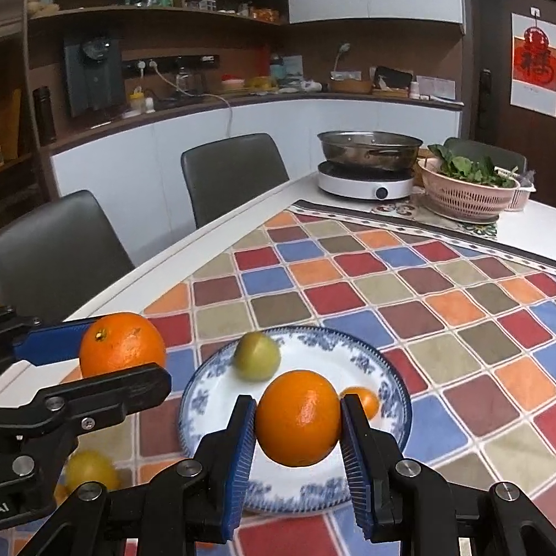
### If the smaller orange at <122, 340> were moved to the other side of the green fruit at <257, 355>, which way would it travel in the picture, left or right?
Right.

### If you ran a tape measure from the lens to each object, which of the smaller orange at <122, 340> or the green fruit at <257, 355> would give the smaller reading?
The smaller orange.

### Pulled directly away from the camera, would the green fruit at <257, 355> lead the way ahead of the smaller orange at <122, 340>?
Yes.

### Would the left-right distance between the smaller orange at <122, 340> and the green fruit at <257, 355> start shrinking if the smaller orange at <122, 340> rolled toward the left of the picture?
No.

